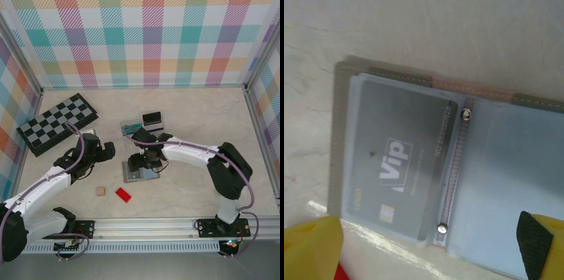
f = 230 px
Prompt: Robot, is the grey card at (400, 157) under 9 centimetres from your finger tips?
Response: Yep.

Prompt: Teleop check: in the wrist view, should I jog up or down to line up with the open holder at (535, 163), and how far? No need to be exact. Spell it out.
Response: One centimetre up.

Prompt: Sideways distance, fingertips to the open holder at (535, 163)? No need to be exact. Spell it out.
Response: Five centimetres to the right.

